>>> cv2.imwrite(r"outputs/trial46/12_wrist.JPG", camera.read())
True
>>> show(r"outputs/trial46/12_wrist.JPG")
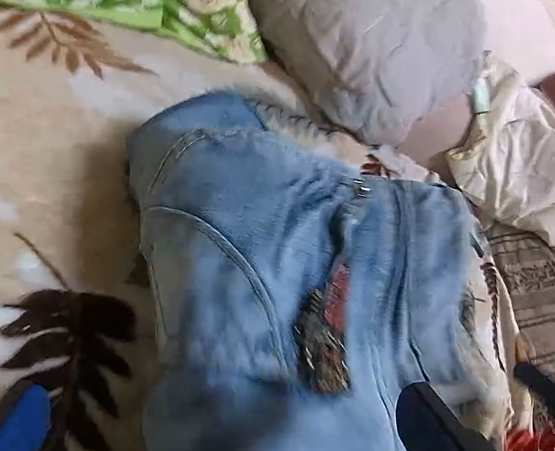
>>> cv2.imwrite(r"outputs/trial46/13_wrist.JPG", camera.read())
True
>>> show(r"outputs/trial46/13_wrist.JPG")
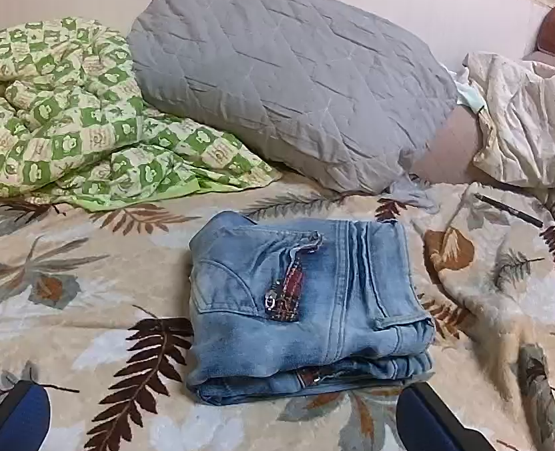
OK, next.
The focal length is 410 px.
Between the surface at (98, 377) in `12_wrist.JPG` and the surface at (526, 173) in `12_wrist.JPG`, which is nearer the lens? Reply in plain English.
Depth-wise, of the surface at (526, 173) in `12_wrist.JPG` and the surface at (98, 377) in `12_wrist.JPG`, the nearer is the surface at (98, 377) in `12_wrist.JPG`.
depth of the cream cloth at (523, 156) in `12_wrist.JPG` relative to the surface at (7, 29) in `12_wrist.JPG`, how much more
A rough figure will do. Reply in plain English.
Taking the surface at (7, 29) in `12_wrist.JPG` as the reference, the cream cloth at (523, 156) in `12_wrist.JPG` is farther away by 524 millimetres.
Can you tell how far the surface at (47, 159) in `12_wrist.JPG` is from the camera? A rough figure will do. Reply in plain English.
The depth of the surface at (47, 159) in `12_wrist.JPG` is 190 millimetres.
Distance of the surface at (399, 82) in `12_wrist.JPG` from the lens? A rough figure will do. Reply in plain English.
The estimated depth of the surface at (399, 82) in `12_wrist.JPG` from the camera is 453 millimetres.
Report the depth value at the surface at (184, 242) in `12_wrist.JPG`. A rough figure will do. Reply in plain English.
The z-distance from the camera to the surface at (184, 242) in `12_wrist.JPG` is 155 millimetres.
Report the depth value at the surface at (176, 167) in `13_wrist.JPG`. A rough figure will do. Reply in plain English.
The distance between the lens and the surface at (176, 167) in `13_wrist.JPG` is 622 millimetres.
